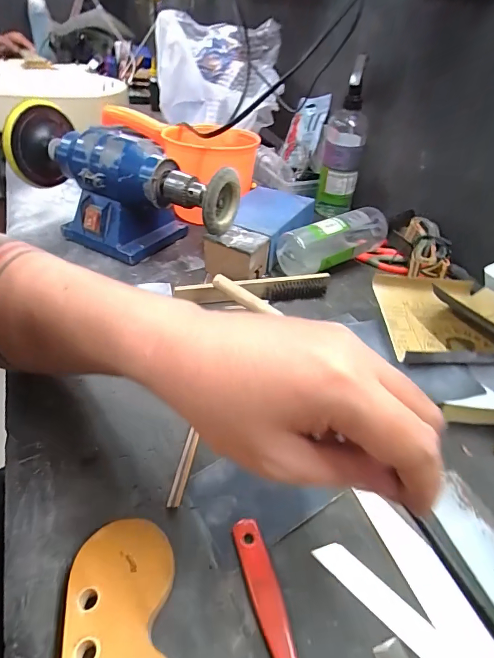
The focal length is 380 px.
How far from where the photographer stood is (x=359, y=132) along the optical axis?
63.7 cm

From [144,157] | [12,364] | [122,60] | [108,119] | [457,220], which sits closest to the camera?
[12,364]

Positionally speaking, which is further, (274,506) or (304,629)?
(274,506)

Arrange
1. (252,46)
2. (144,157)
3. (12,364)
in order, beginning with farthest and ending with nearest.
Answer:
(252,46), (144,157), (12,364)

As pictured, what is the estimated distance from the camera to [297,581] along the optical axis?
0.242 m

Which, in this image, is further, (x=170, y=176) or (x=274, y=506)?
(x=170, y=176)

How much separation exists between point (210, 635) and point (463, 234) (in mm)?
542

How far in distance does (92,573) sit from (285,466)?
0.470 ft

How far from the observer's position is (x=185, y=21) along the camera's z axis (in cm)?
78.8

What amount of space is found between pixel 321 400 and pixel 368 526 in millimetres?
168

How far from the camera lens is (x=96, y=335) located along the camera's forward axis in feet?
0.754

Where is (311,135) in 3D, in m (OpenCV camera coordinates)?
(0.125, -0.375, 0.736)

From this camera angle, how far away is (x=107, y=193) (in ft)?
1.663

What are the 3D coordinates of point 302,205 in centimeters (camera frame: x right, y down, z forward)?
(8.4, -18.8, 57.8)

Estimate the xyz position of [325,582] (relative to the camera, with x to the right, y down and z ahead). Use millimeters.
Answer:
(51, 162, 243)

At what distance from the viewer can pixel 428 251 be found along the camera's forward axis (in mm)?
505

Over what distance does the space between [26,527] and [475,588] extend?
0.978ft

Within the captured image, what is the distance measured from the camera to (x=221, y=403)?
17.5 centimetres

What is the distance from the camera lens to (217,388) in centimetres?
17.7

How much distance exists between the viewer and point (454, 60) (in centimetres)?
49.7

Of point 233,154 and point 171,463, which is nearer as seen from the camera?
point 171,463

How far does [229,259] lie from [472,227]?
333mm

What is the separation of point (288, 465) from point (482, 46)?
55.5 centimetres
